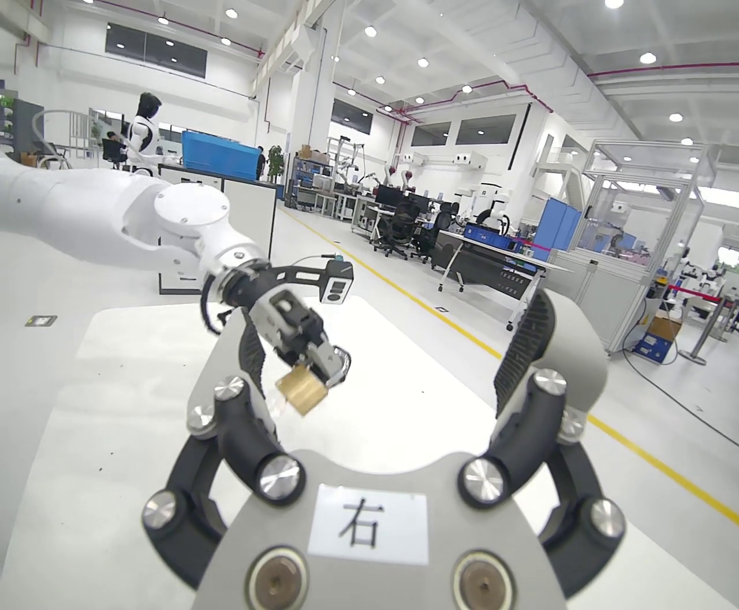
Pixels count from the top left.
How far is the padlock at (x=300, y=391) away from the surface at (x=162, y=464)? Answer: 19 cm
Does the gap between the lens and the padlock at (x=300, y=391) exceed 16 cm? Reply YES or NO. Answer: YES
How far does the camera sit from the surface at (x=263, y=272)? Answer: 31 cm
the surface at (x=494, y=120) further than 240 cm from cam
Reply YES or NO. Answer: YES
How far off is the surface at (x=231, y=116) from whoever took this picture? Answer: 589 cm
